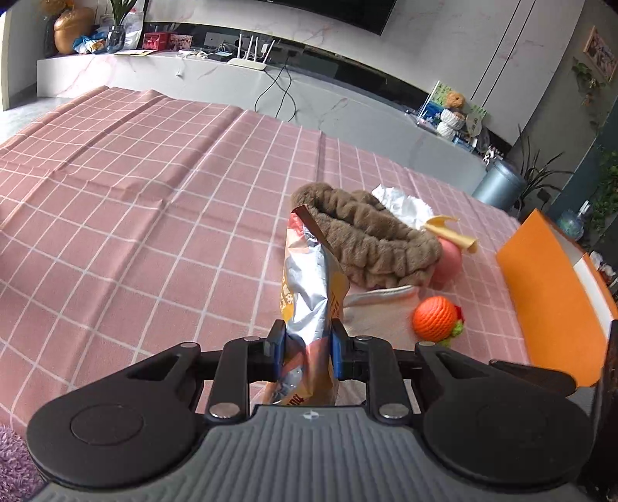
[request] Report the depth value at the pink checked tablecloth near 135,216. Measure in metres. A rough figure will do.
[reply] 0.27 metres
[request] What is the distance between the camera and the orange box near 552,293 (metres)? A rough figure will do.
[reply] 0.30 metres
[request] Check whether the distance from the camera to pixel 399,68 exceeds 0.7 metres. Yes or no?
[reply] yes
